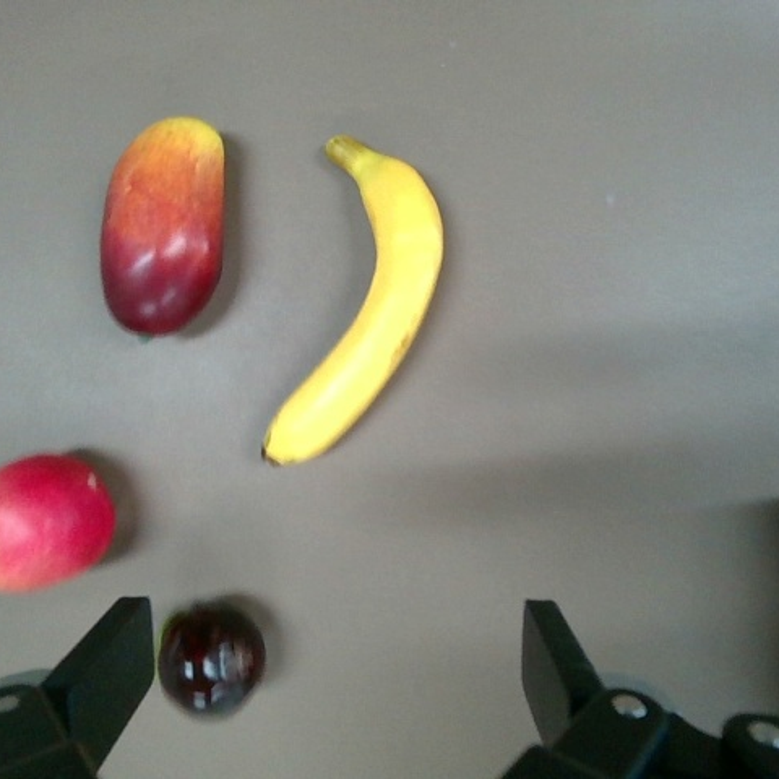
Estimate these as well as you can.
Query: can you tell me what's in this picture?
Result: a banana, a red and yellow mango-like fruit, a pinkish-red round fruit and a small dark shiny one lie on a plain grey surface, with black gripper fingers at the bottom.
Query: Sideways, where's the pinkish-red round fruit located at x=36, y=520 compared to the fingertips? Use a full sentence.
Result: The left/right gap between the gripper fingers and the pinkish-red round fruit located at x=36, y=520 measures 17 centimeters left.
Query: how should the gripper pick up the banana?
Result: gently, around the middle
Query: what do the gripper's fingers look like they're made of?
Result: black plastic or metal
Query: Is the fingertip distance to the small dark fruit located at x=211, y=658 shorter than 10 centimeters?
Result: Nope.
